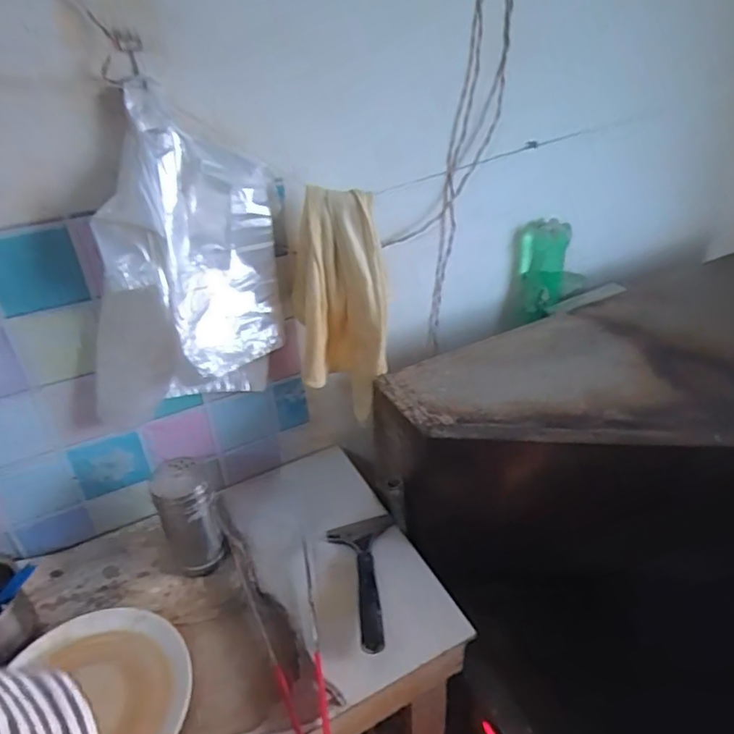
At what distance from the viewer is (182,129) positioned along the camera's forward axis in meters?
0.66

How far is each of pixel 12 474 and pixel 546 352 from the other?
774mm

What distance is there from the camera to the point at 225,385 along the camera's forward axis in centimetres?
83.5

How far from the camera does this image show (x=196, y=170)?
2.170 ft

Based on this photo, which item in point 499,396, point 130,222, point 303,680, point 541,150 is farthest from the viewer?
point 541,150

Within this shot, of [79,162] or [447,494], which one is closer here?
[79,162]

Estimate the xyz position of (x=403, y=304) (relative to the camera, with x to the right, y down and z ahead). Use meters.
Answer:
(0.062, -0.106, 0.957)

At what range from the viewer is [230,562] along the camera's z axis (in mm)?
832

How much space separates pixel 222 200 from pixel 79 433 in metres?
0.39

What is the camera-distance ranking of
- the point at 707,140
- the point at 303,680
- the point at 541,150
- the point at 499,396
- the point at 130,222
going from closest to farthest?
the point at 130,222, the point at 303,680, the point at 499,396, the point at 541,150, the point at 707,140

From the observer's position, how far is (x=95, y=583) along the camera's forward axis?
81.9 centimetres

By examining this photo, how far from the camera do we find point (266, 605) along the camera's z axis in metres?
0.77

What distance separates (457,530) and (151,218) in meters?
0.57

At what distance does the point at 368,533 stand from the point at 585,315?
494mm

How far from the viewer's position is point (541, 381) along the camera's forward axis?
0.77 meters

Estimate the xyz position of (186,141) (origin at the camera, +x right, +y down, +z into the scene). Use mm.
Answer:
(-211, -264, 663)

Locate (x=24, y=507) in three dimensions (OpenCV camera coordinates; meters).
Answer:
(-0.490, 0.201, 0.811)

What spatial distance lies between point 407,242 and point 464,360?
0.21 m

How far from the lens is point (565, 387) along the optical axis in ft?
2.52

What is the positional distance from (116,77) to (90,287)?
0.810 ft

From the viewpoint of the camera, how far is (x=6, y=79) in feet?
1.84

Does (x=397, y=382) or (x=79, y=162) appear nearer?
(x=79, y=162)

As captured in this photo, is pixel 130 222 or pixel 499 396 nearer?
pixel 130 222
